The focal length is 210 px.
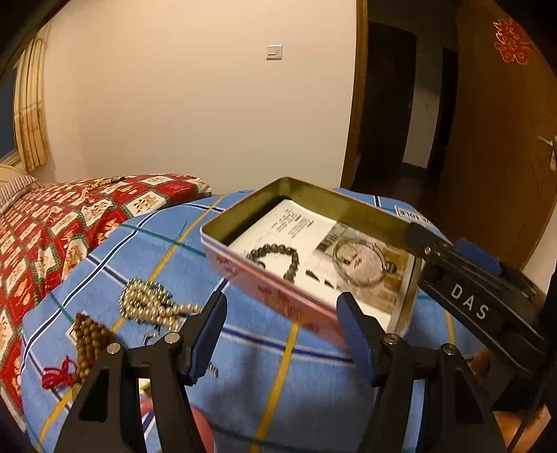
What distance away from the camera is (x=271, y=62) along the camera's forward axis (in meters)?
0.869

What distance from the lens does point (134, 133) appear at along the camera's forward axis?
117.3cm

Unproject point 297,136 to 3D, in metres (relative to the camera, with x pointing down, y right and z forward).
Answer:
(-0.601, 0.093, 1.130)

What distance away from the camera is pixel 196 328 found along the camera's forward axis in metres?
0.082

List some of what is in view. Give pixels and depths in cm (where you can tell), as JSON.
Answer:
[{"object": "brown bead string", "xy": [91, 342]}, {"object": "dark bead bracelet", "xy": [285, 254]}, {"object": "red patterned quilt", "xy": [52, 223]}, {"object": "pink tin box", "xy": [279, 289], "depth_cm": 15.8}, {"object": "clear bangle", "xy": [362, 261]}, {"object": "pearl strand", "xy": [146, 303]}]

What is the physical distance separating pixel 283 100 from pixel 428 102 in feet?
7.710

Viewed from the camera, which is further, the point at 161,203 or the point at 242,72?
the point at 242,72

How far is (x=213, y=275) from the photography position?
213 mm

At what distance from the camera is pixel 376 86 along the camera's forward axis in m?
1.916

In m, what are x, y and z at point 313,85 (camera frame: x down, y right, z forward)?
(-0.837, 0.178, 0.932)

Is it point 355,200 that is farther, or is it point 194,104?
point 194,104

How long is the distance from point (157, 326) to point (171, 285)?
1.89 inches

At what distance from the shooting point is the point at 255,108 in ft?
3.449

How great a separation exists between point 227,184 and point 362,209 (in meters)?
1.276

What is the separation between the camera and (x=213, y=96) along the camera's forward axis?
3.324ft

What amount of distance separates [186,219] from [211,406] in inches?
9.14

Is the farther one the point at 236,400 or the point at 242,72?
the point at 242,72

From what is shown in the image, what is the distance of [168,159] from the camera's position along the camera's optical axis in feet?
4.251
